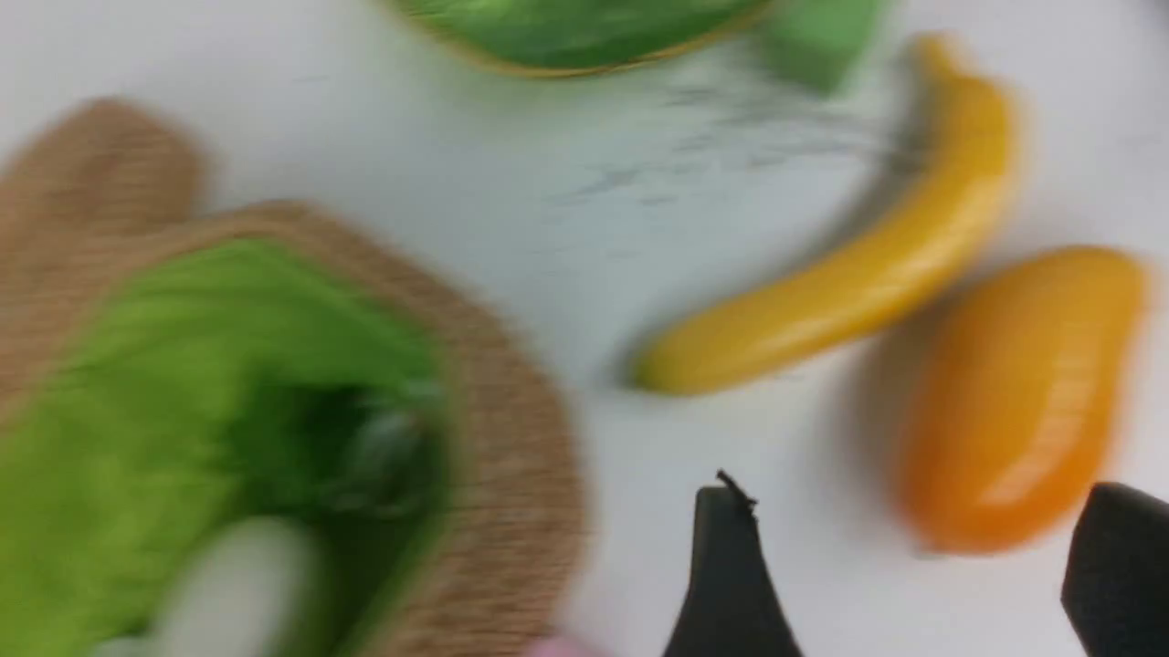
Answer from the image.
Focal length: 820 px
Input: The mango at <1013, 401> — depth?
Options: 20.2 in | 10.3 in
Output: 10.3 in
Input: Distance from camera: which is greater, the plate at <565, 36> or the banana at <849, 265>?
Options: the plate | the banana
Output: the plate
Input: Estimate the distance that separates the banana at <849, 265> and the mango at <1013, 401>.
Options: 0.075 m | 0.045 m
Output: 0.075 m
